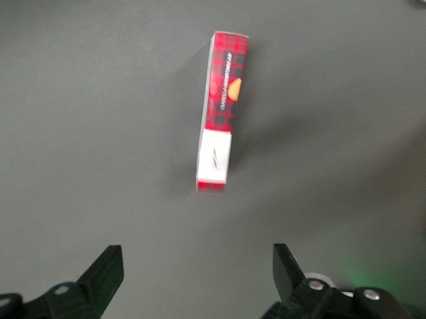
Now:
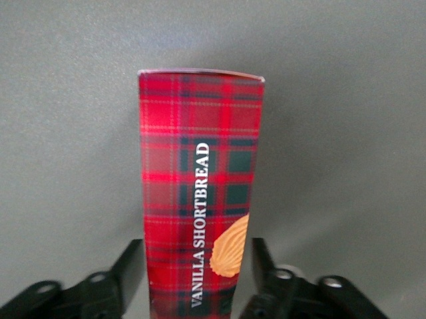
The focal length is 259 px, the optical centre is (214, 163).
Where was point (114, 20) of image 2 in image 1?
[192, 11]
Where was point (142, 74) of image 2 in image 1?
[216, 32]
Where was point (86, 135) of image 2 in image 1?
[172, 62]
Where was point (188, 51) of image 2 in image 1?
[221, 28]
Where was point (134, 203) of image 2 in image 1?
[188, 98]
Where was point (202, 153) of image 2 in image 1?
[229, 56]
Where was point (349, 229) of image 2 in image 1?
[292, 127]
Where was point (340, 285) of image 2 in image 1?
on the gripper
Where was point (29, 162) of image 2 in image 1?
[145, 72]
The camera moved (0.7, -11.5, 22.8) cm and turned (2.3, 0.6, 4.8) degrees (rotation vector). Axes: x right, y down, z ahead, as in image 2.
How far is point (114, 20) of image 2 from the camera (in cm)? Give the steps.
In image 1: (192, 11)
Lens distortion: small
Corrected for the turn = (192, 11) rotated by (-2.3, -0.6, -4.8) degrees = (178, 27)
Parallax in x = 178 - 114 = 64 px
Pixels from centre = 178 - 214 = -36 px
Depth = (focal length × move right - pixels from centre × move ahead) / parallax = (259 × 0.7 - (-36) × 22.8) / 64 = (181.3 - (-820.8)) / 64 = 1002.1 / 64 = 15.7 cm
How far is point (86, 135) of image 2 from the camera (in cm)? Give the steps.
In image 1: (172, 62)
Lens distortion: small
Corrected for the turn = (172, 62) rotated by (-2.3, -0.6, -4.8) degrees = (162, 78)
Parallax in x = 162 - 86 = 76 px
Pixels from centre = 162 - 214 = -52 px
Depth = (focal length × move right - pixels from centre × move ahead) / parallax = (259 × 0.7 - (-52) × 22.8) / 76 = (181.3 - (-1185.6)) / 76 = 1366.9 / 76 = 18.0 cm
